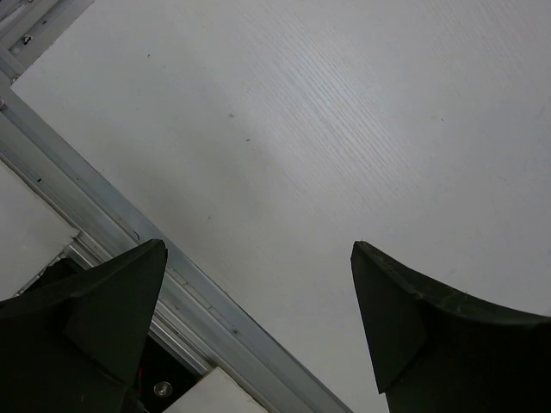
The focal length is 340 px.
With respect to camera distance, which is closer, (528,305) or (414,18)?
(414,18)

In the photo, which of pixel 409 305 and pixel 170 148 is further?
pixel 170 148

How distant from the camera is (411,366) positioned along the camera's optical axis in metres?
0.087

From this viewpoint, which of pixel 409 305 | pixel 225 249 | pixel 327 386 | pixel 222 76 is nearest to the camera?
pixel 409 305

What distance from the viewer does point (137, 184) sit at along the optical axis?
333 mm

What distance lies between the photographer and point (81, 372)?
0.285 feet

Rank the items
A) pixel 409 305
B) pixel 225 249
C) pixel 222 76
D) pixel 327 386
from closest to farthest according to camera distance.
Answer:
pixel 409 305, pixel 222 76, pixel 225 249, pixel 327 386

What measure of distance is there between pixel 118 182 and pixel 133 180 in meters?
0.016

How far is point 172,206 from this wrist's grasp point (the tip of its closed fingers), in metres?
0.213

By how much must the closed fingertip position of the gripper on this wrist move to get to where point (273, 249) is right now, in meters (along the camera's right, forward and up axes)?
(0.010, 0.210, -0.025)

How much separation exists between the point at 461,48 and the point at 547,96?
11.1cm

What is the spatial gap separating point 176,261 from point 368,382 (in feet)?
0.893

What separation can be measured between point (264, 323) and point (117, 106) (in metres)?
0.271

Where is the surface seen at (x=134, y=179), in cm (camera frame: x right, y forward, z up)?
(-13.2, 33.2, 3.0)

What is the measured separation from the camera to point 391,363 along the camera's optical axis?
3.97 inches

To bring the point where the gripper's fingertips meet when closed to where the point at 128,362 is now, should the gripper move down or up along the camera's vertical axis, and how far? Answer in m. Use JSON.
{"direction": "down", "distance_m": 0.035}

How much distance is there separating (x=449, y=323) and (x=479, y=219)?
14.41 inches

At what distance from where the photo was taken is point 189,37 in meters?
0.311

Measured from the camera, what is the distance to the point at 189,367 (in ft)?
1.244

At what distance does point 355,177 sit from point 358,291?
0.229 meters

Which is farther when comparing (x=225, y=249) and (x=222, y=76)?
(x=225, y=249)

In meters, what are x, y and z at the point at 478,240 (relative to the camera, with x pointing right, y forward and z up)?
(0.237, 0.380, -0.035)

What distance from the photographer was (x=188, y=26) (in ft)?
1.012

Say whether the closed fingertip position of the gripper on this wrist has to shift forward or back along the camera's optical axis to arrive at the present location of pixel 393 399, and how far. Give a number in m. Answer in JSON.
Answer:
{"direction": "back", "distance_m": 0.049}

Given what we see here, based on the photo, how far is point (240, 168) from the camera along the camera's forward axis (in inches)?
13.37

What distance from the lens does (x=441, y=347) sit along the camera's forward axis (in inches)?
2.79

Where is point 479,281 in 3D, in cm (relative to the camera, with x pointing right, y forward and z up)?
(24.7, 39.1, -8.4)
